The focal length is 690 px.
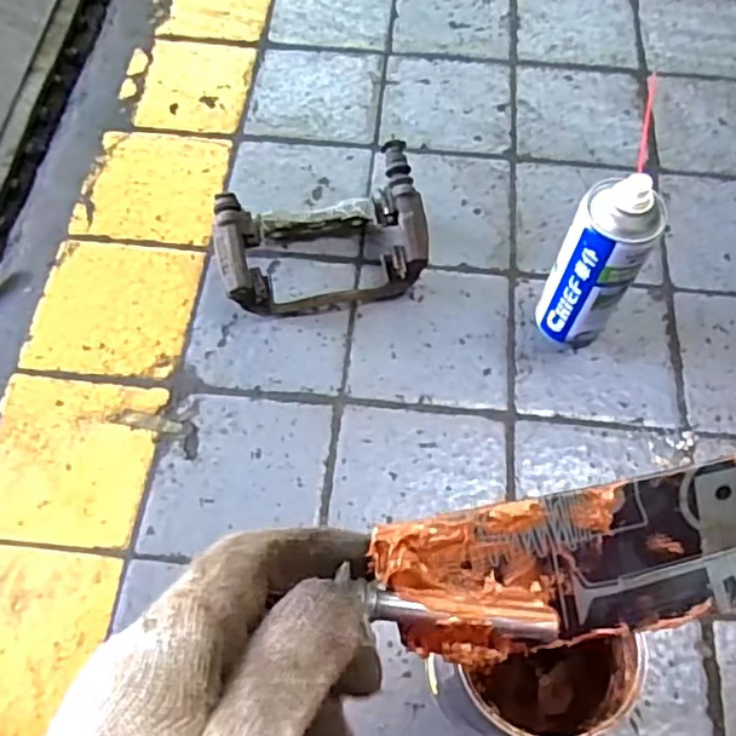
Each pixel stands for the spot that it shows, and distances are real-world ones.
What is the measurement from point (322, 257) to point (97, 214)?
243 millimetres

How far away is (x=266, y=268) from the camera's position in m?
0.689

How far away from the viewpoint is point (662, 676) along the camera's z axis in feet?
1.700

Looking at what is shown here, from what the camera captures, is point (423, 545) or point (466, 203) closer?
point (423, 545)

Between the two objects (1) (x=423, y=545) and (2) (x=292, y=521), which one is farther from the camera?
(2) (x=292, y=521)

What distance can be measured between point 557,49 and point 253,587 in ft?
2.687

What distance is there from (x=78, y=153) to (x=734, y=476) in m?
0.744

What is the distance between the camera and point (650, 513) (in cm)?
23.8

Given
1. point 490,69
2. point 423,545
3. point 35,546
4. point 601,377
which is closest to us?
point 423,545

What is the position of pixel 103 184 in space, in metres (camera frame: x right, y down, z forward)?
(-0.284, -0.197, 0.740)

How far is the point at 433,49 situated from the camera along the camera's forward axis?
84.4cm

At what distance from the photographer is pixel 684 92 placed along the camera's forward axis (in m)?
0.815

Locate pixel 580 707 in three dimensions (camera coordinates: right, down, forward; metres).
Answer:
(0.134, 0.213, 0.433)

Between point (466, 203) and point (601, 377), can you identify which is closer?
point (601, 377)

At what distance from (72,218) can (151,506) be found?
12.99 inches

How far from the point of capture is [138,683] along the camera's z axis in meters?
0.197

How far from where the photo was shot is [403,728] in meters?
0.500

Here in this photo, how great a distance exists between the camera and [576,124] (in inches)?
31.04

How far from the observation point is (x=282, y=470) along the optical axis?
59.4cm

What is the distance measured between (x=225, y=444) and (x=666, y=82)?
667 mm

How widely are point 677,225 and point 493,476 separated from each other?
350mm

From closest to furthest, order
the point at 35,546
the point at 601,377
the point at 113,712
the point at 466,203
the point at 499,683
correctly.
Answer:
the point at 113,712 < the point at 499,683 < the point at 35,546 < the point at 601,377 < the point at 466,203

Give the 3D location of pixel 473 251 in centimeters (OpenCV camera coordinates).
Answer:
(10.8, -11.9, 70.3)
